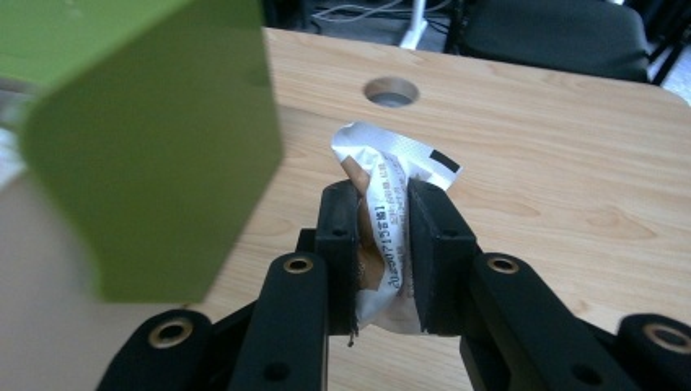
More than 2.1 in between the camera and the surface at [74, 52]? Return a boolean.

true

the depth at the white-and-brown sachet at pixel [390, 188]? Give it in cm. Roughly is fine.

I'd say 10 cm.

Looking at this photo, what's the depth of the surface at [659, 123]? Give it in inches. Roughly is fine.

I'd say 11 in.

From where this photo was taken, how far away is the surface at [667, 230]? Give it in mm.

It's roughly 218 mm from the lens.

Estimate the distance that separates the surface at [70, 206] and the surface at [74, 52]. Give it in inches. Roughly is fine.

Estimated: 2 in.

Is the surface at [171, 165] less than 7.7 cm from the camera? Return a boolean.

false

